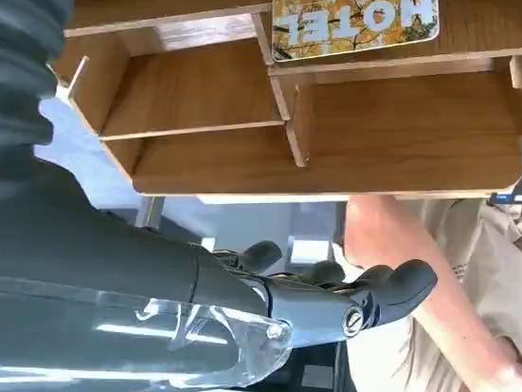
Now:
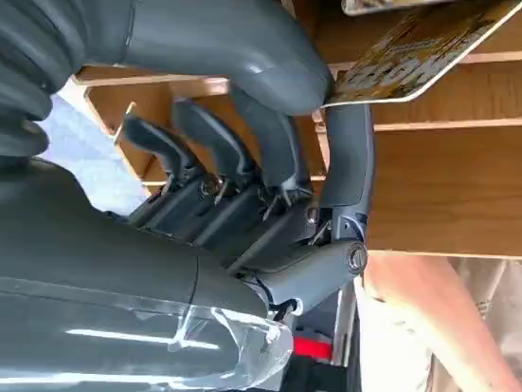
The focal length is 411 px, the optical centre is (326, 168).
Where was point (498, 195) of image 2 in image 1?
[444, 136]
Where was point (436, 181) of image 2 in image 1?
[387, 127]
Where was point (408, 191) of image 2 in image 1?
[361, 137]
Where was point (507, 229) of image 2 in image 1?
[451, 166]
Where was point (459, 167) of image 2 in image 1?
[408, 113]
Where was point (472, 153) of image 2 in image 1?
[421, 99]
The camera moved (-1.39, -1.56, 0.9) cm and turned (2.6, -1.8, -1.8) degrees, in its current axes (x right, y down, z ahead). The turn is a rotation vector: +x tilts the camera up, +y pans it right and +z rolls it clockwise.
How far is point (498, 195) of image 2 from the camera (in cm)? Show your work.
Match in image 1: (444, 136)
Lens distortion: small
Without the rotation = (444, 136) rotated by (-2.6, 1.8, 1.8) degrees = (458, 158)
Parallax in x = 458 − 498 = -40 px
Pixels from centre = 458 − 326 = 132 px
Depth = (focal length × move right − pixels from centre × move ahead) / parallax = (411 × (-1.39) − 132 × 0.9) / (-40) = (-571.29 − 118.8) / (-40) = -690.09 / (-40) = 17.3 cm
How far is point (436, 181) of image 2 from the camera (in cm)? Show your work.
Match in image 1: (387, 127)
Lens distortion: small
Without the rotation = (387, 127) rotated by (-2.6, 1.8, 1.8) degrees = (401, 148)
Parallax in x = 401 − 436 = -35 px
Pixels from centre = 401 − 326 = 75 px
Depth = (focal length × move right − pixels from centre × move ahead) / parallax = (411 × (-1.39) − 75 × 0.9) / (-35) = (-571.29 − 67.5) / (-35) = -638.79 / (-35) = 18.3 cm
